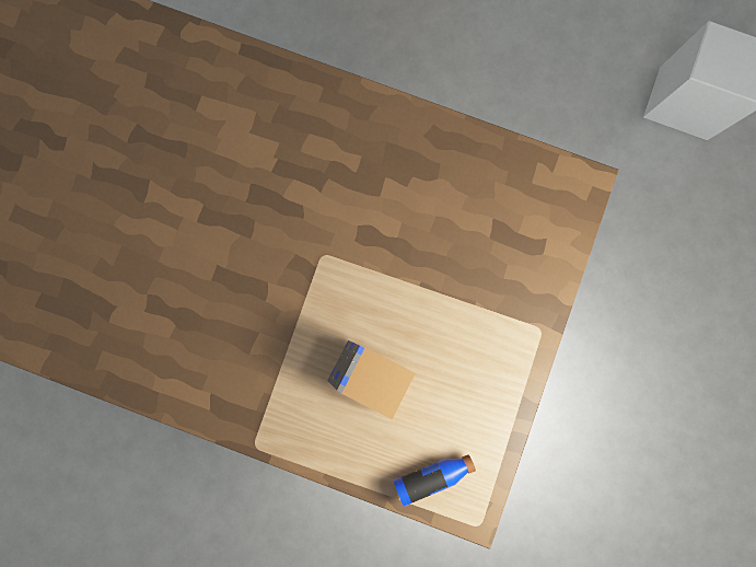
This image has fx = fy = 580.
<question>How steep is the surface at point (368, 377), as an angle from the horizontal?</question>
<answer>0°</answer>
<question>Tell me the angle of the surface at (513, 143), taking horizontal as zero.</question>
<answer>0°</answer>
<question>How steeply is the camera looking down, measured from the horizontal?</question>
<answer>83°</answer>
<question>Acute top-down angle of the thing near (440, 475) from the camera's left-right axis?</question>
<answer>22°</answer>
